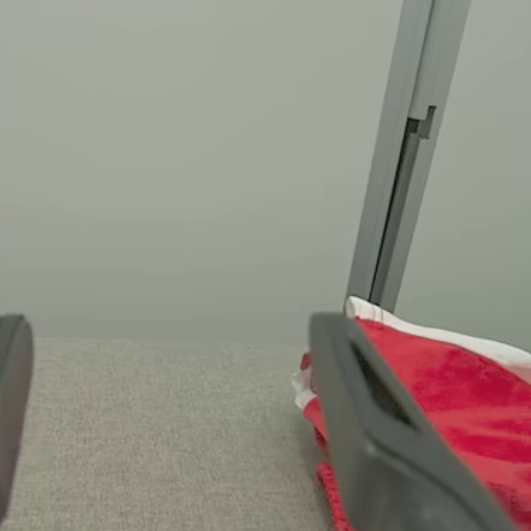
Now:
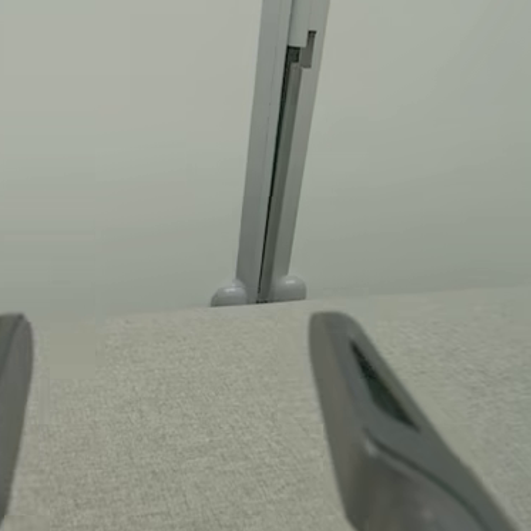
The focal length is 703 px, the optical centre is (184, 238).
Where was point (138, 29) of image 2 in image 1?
[272, 98]
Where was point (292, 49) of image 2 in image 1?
[412, 120]
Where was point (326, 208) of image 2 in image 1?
[431, 273]
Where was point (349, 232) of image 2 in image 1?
[452, 298]
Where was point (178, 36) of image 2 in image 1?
[307, 106]
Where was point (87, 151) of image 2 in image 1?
[216, 201]
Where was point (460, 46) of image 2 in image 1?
out of view
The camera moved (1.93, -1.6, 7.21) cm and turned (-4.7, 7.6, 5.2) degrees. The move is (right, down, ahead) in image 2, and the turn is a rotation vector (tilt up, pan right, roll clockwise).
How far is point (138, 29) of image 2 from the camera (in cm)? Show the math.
Match in image 1: (272, 98)
Lens distortion: small
With the camera's turn undone = (272, 98) rotated by (4.7, -7.6, -5.2) degrees = (163, 35)
Parallax in x = 163 - 138 = 25 px
Pixels from centre = 163 - 184 = -21 px
Depth = (focal length * move right - pixels from centre * move ahead) / parallax = (703 * 1.93 - (-21) * 7.21) / 25 = (1356.79 - (-151.41)) / 25 = 1508.2 / 25 = 60.3 cm
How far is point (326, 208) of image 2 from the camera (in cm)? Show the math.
Match in image 1: (431, 273)
Lens distortion: small
With the camera's turn undone = (431, 273) rotated by (4.7, -7.6, -5.2) degrees = (330, 197)
Parallax in y = 197 - 208 = -11 px
Pixels from centre = 197 - 238 = -41 px
Depth = (focal length * move down - pixels from centre * move ahead) / parallax = (703 * (-1.6) - (-41) * 7.21) / (-11) = (-1124.8 - (-295.61)) / (-11) = -829.19 / (-11) = 75.4 cm
